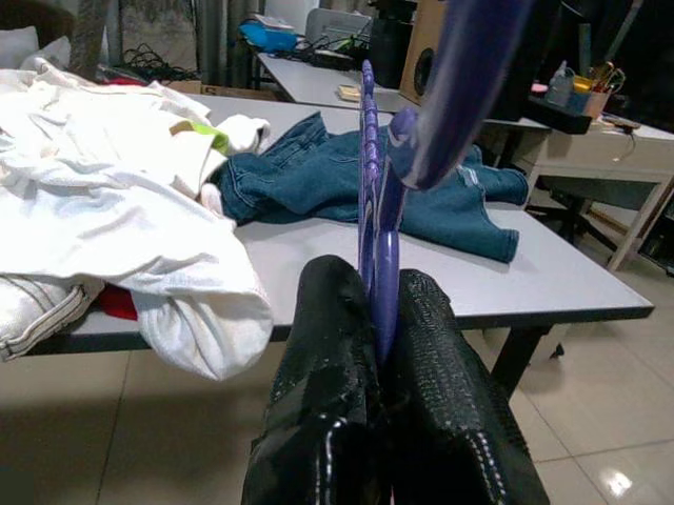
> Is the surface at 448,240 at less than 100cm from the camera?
Yes.
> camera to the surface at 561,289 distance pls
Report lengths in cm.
42.2cm.
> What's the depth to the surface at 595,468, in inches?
42.6in.
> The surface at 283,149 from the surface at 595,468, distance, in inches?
44.5in.
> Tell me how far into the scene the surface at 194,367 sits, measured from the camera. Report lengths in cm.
27.5cm.
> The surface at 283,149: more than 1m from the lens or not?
No.
